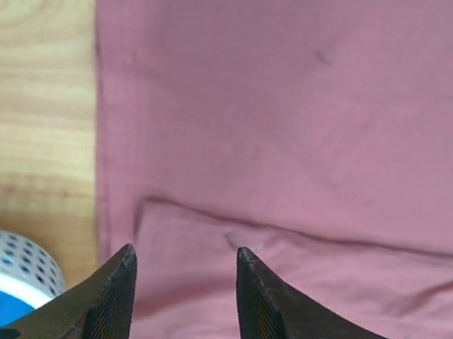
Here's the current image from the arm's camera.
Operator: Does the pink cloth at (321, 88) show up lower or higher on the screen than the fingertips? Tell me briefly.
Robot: In the picture, the pink cloth at (321, 88) appears higher than the fingertips.
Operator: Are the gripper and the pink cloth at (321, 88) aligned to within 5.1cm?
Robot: No.
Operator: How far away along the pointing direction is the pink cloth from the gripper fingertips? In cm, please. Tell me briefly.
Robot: 16.4cm or so.
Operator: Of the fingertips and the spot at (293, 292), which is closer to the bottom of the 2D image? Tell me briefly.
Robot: The spot at (293, 292) is nearer the bottom of the 2D image than the fingertips.
